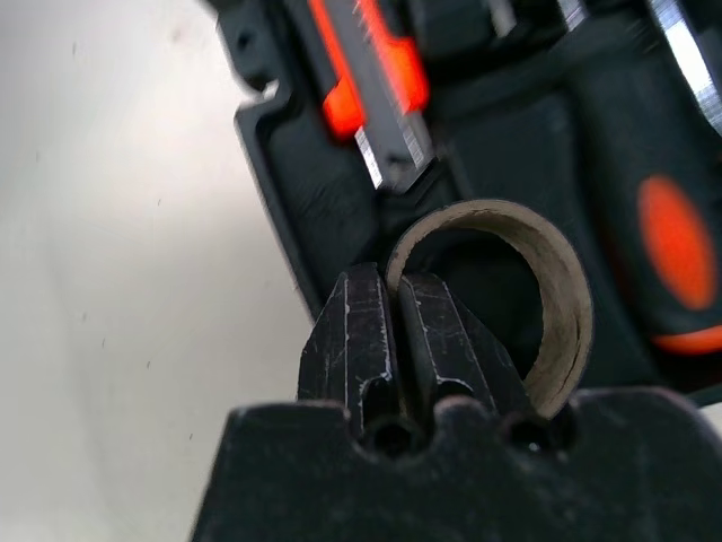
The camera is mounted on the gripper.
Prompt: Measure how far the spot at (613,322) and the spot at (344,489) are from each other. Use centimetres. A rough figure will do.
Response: 8

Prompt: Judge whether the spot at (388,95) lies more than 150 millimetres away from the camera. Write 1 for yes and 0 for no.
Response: 0

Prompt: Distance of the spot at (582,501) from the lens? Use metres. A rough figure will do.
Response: 0.05

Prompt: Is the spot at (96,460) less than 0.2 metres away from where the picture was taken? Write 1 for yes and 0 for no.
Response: 1

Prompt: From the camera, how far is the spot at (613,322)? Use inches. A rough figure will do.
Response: 4

